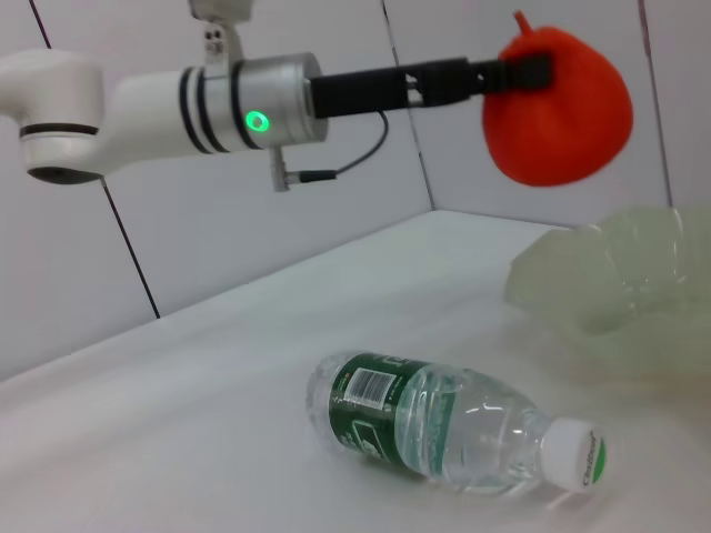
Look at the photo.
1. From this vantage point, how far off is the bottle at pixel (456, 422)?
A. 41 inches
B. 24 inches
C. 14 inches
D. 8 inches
C
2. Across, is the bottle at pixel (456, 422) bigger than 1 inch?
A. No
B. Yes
B
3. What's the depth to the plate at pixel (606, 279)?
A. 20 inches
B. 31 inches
A
